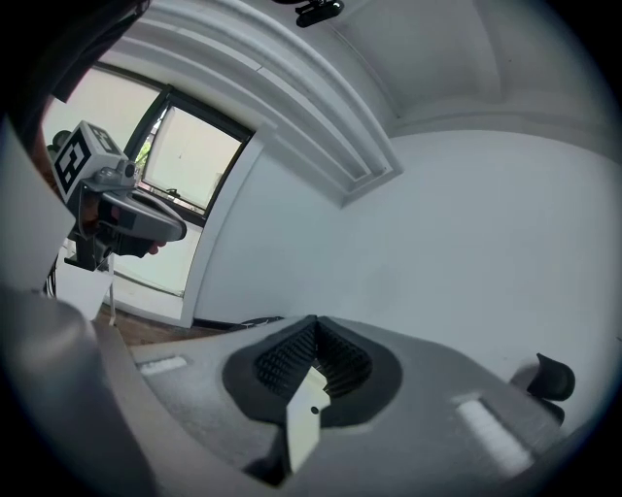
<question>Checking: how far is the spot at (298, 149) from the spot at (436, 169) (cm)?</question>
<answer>117.9 cm.</answer>
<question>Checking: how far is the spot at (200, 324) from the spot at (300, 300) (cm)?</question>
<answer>98.4 cm.</answer>
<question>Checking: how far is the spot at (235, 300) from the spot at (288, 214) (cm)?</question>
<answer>90.7 cm.</answer>
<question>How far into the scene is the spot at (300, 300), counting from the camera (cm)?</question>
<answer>149.0 cm.</answer>
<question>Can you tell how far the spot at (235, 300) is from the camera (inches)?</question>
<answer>46.3 in.</answer>
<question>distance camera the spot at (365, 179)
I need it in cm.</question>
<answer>146.3 cm.</answer>
